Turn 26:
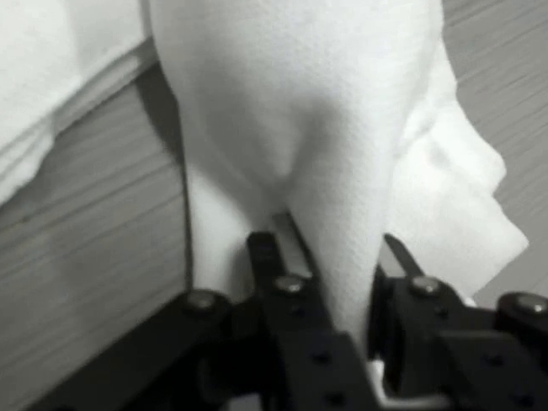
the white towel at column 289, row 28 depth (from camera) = 13 centimetres
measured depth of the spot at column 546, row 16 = 26 centimetres
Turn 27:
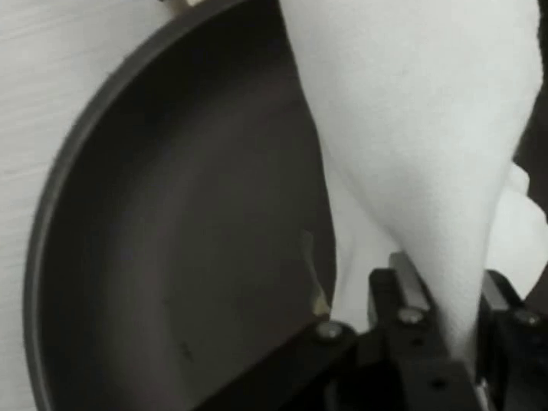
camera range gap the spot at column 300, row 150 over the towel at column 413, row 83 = 13 centimetres
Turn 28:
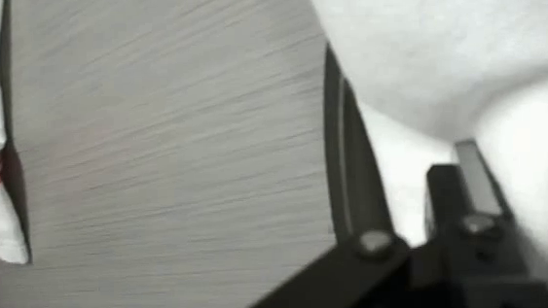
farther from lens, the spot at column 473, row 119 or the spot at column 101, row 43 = the spot at column 101, row 43
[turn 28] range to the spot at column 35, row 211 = 48 centimetres
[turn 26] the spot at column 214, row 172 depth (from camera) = 17 centimetres
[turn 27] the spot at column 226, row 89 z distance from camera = 25 centimetres
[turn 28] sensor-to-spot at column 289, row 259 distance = 31 centimetres
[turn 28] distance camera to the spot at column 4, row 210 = 48 centimetres
